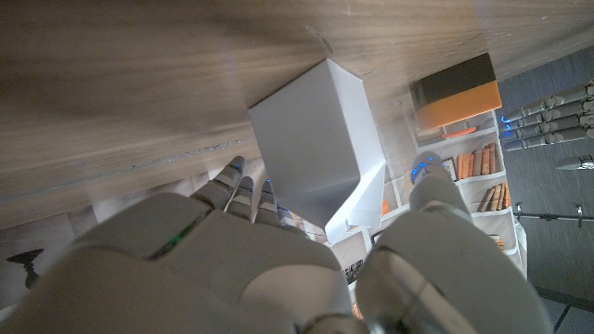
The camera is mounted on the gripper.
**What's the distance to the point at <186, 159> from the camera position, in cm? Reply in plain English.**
The point at <186, 159> is at a depth of 28.9cm.

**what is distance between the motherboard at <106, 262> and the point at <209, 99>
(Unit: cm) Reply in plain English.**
I'd need a view that shows the motherboard, and this one doesn't.

